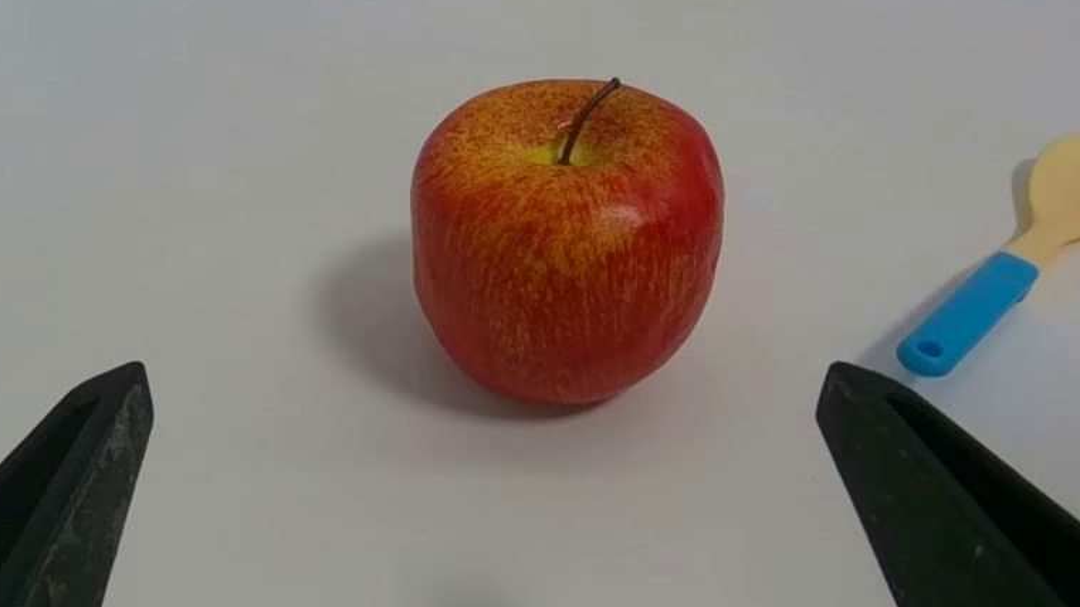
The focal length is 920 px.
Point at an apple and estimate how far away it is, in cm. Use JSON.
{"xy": [565, 248], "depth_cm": 19.7}
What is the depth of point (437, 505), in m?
0.223
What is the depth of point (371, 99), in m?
0.369
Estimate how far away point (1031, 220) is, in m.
0.312
